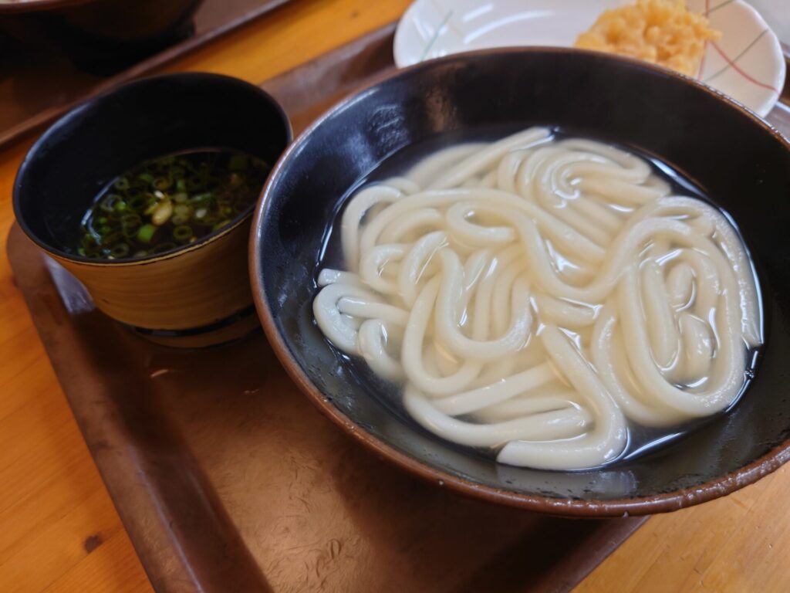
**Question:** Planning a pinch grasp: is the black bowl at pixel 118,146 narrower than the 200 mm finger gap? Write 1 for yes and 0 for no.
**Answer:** 1

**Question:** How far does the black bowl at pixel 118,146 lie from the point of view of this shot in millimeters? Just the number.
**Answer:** 299

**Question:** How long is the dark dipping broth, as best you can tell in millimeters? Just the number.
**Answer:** 80

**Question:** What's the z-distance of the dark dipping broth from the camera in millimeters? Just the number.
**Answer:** 294

